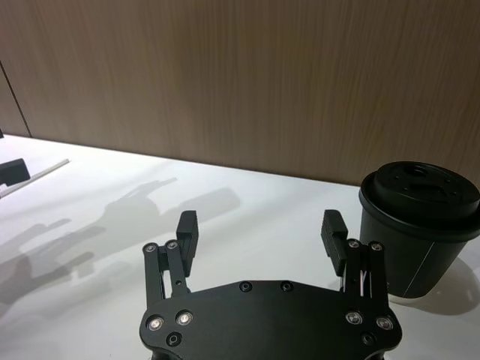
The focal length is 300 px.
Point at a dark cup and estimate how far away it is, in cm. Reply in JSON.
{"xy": [421, 211], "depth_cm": 19.9}
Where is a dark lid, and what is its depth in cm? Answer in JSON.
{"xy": [414, 195], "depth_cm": 20.5}
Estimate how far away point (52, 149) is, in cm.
54.1
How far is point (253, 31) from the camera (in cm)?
35.9
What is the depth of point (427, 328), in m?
0.24
